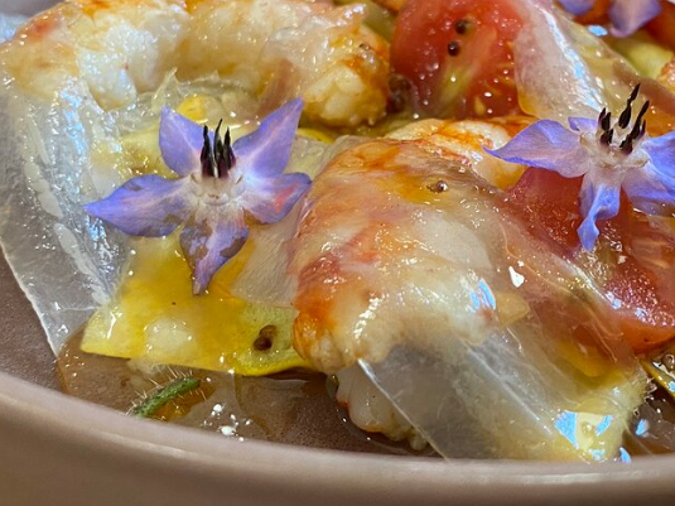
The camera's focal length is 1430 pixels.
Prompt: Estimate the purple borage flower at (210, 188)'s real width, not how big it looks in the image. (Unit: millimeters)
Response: 26 mm

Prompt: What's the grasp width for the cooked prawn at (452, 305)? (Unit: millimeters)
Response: 31 mm

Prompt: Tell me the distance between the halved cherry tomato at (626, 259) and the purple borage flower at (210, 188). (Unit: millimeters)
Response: 57 mm

